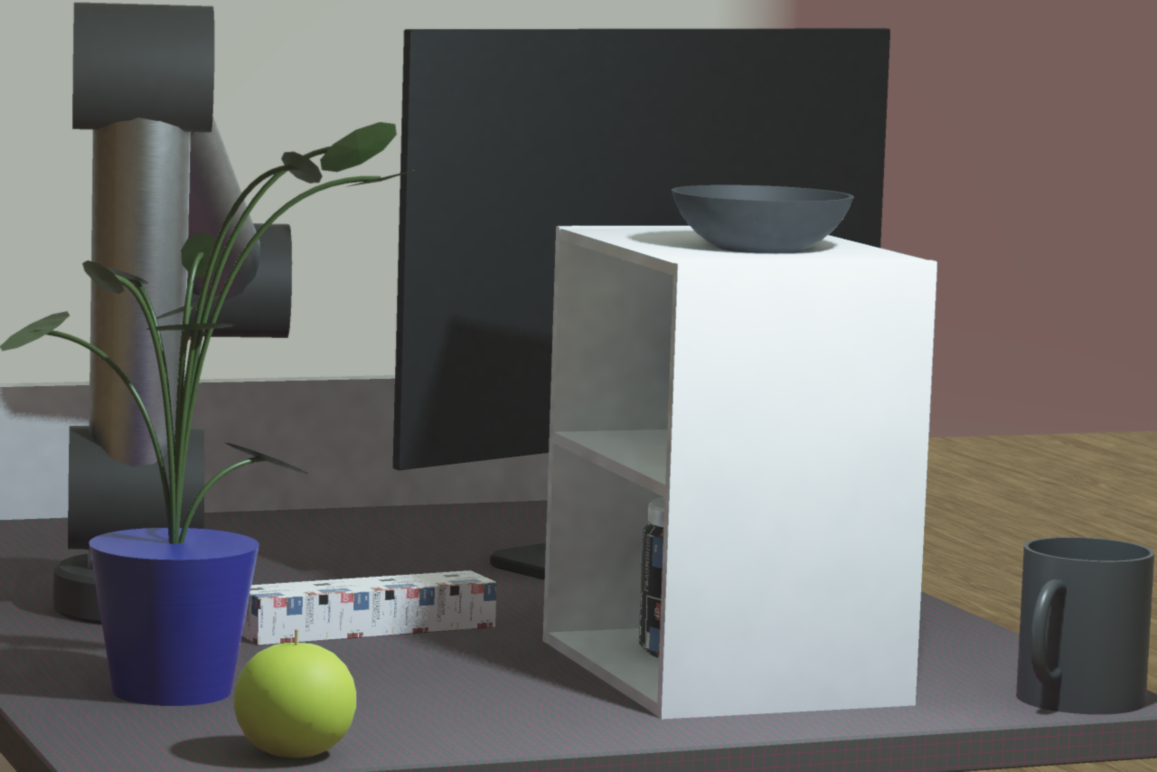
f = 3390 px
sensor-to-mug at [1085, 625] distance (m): 2.33
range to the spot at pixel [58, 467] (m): 2.93
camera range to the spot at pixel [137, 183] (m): 2.46
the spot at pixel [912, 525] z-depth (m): 2.33
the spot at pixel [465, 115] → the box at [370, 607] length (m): 0.39
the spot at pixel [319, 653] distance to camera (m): 2.14
